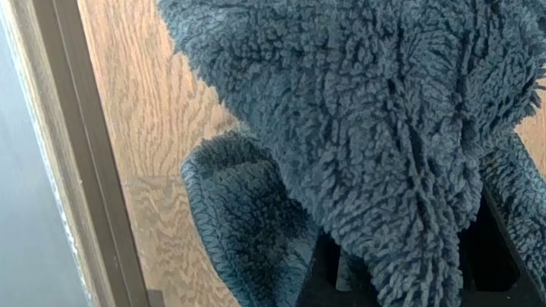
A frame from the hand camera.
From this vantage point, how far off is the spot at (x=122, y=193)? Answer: 55.6 centimetres
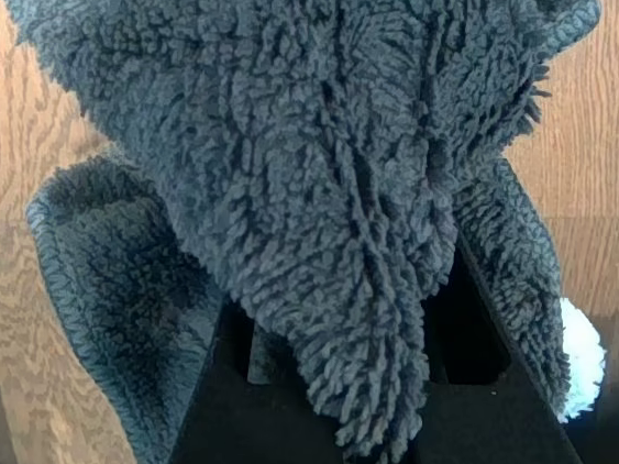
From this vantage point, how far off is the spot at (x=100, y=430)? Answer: 59.4 centimetres
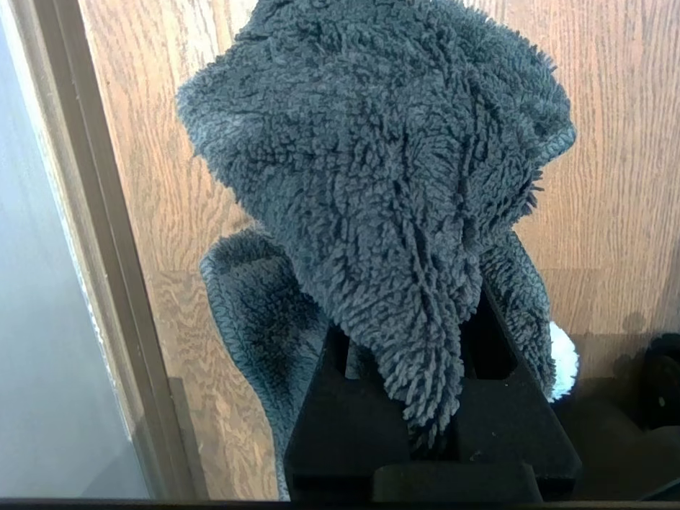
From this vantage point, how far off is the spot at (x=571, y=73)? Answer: 42.2 centimetres
